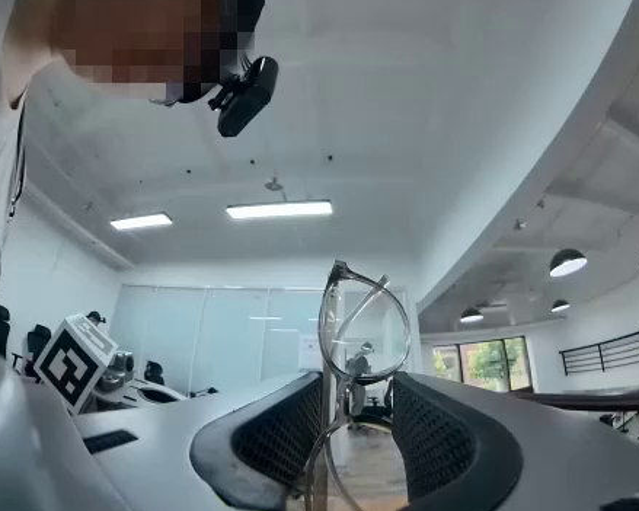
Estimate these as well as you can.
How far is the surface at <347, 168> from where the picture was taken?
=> 2.81 m
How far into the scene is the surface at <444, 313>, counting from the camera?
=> 5.02 m
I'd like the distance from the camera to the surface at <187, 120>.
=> 2.34 m
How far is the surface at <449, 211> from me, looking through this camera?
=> 1.93 m
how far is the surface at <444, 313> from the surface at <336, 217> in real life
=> 3.96 m
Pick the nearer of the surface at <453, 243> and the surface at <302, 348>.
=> the surface at <453, 243>
